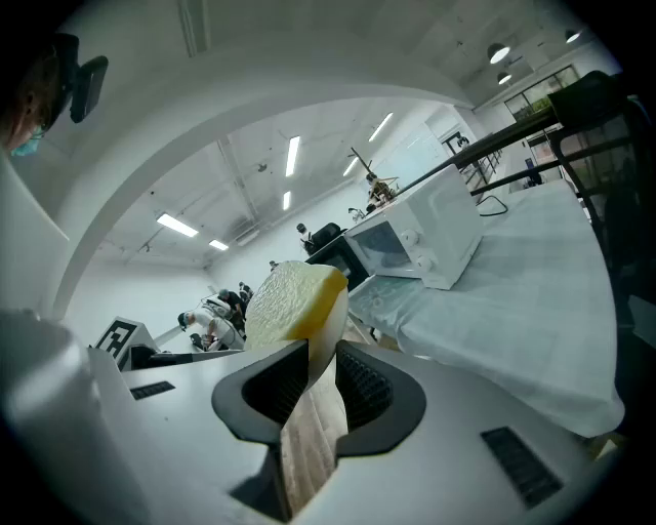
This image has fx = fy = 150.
Input: From where the camera is, is the microwave at 416,241 the more distant one compared to the spot at 200,265? (yes/no)
Output: no
Input: How far away from the viewer does the spot at 427,214 sit? (Unit: cm) Roughly is fine. Write numbers in words.
Output: thirty centimetres
Input: I want to know how far the spot at 349,361 is from the camera. (Unit: cm) Roughly is fine. Write numbers in words.
Output: eight centimetres
Input: Find the depth of the spot at 190,251. (Unit: cm) Roughly is fine. Write numbers in words.
Output: three hundred eighty-eight centimetres
Input: Work out whether the spot at 313,133 or the spot at 383,354 is the more distant one.
Output: the spot at 313,133
Input: Find the distance between the spot at 247,138 and the camera. (Unit: cm) Roughly is fine. Write numbers in words.
Output: two hundred twenty-five centimetres
